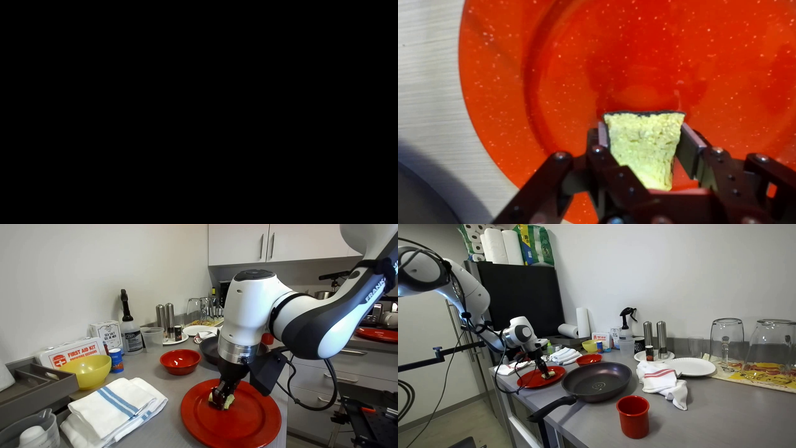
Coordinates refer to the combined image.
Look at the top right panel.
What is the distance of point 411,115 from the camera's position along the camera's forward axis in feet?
0.634

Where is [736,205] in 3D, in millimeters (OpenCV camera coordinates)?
(49, 32, 83)

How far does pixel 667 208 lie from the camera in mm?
90

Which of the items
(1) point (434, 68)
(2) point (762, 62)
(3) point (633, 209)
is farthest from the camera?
(1) point (434, 68)

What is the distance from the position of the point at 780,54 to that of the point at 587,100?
11.7 centimetres

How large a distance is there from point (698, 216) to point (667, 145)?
2.57 inches

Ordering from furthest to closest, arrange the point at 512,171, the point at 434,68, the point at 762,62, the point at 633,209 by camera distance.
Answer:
the point at 512,171, the point at 434,68, the point at 762,62, the point at 633,209

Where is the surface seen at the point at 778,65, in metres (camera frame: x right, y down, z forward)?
(0.106, -0.027, 0.139)

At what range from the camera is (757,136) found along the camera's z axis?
0.542 ft

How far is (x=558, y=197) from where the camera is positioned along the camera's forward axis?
111 millimetres

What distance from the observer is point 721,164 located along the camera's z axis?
4.32 inches

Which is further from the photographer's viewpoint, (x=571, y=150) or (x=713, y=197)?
(x=571, y=150)

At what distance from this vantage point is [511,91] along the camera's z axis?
15.5 centimetres

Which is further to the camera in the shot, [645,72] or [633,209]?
[645,72]

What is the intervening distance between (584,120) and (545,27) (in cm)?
6.9

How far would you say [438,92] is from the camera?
178 millimetres

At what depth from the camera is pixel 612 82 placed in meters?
0.155

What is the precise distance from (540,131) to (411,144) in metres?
0.130

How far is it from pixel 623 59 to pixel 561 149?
3.41 inches

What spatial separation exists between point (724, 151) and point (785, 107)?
64 millimetres

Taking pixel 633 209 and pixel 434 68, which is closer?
pixel 633 209

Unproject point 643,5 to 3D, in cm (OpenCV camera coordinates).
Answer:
(2.5, -5.8, 12.8)

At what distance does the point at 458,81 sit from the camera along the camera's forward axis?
6.69 inches
